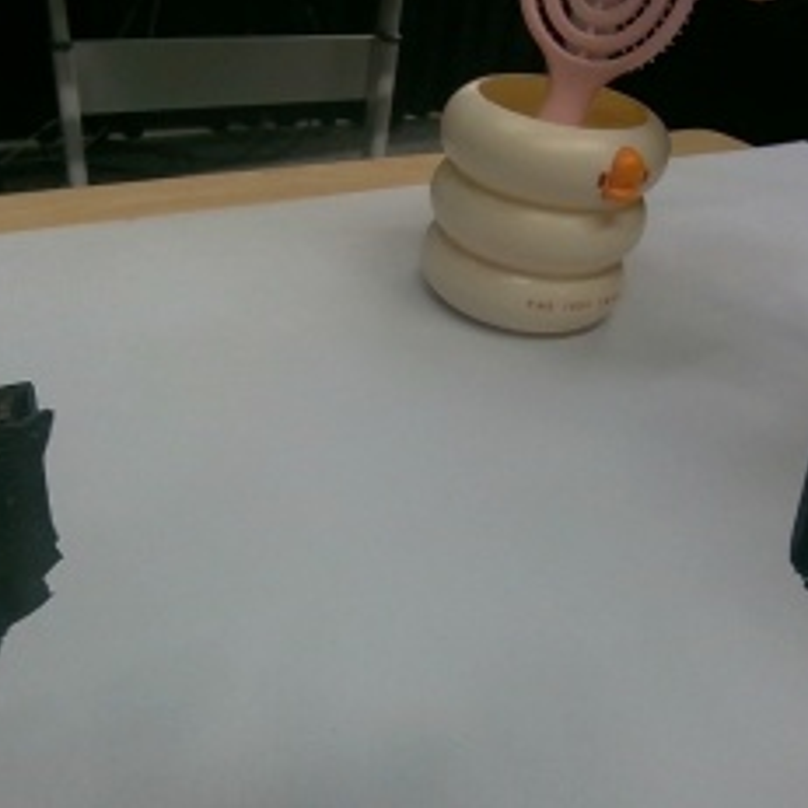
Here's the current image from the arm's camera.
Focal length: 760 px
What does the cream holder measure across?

9.7 cm

